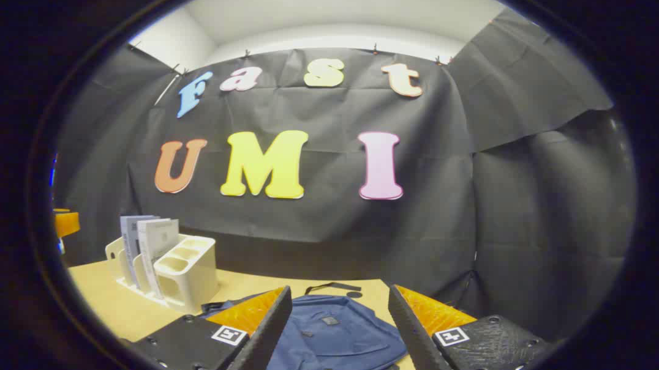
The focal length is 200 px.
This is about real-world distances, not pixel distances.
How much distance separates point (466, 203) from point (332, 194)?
1.760 ft

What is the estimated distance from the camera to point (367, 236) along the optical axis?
0.704m

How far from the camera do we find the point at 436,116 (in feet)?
2.512

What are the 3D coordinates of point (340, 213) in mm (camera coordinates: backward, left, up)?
(-720, -39, -114)

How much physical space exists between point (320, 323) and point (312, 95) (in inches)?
38.14

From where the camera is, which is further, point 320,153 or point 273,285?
point 320,153

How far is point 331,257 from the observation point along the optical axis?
2.281 ft

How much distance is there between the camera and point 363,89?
2.776 feet

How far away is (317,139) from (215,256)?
0.699 metres

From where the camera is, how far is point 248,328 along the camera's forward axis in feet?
0.215

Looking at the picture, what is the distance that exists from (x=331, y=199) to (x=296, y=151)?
0.860 ft

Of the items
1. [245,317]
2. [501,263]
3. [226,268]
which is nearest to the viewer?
[245,317]

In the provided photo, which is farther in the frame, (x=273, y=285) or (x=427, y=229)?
(x=427, y=229)

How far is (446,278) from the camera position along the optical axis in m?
0.632

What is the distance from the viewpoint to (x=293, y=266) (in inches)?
27.10

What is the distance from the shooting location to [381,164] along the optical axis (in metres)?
0.735

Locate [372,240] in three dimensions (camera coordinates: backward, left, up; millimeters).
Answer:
(-703, -157, -226)

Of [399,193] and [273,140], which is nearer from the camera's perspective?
[399,193]

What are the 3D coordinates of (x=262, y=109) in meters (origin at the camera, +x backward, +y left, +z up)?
(-0.857, 0.313, 0.417)

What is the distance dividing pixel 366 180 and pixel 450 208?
14.04 inches

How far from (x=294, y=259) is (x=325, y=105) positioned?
748mm

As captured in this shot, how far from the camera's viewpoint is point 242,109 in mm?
865

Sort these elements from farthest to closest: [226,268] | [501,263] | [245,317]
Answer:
[226,268] → [501,263] → [245,317]
